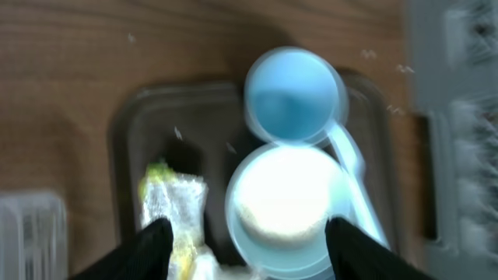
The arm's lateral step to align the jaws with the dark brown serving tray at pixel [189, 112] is 6.4 cm left.
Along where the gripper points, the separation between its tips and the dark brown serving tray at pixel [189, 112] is 18.1 cm.
